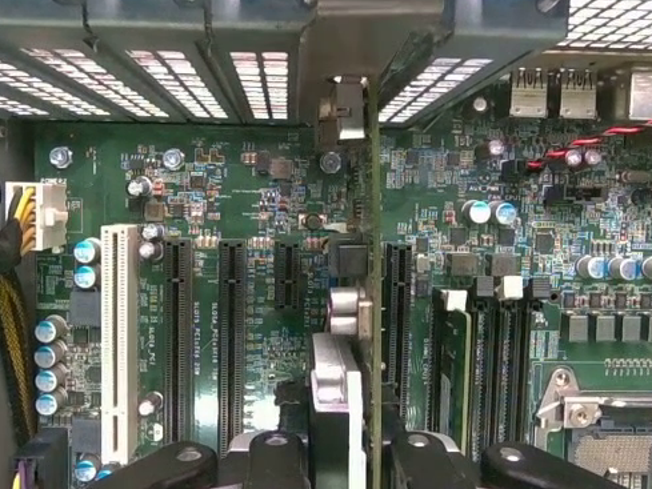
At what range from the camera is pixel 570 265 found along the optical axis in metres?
0.207

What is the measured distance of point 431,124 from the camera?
0.195 m

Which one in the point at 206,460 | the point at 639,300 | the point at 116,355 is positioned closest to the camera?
the point at 206,460

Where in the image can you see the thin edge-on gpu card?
(368, 303)

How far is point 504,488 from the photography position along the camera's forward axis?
0.325 feet

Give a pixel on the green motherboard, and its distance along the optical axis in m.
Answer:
[252, 235], 0.198 m

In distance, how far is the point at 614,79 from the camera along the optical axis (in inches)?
7.21

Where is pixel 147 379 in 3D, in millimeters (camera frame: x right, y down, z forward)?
(-68, 51, 198)

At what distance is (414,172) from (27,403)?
0.553 ft

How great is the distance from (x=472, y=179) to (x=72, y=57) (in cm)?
14.6

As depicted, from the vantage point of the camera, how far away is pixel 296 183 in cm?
19.8

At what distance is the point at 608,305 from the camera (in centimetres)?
20.9

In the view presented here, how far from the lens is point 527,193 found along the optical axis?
0.670 feet

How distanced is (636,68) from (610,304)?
0.292 ft

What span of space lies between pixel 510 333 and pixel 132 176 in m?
0.156

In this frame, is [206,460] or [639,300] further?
[639,300]

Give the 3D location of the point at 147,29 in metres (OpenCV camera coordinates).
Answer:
(-0.031, -0.037, 0.088)

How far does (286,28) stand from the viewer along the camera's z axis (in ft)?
0.290

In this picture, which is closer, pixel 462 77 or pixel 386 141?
pixel 462 77
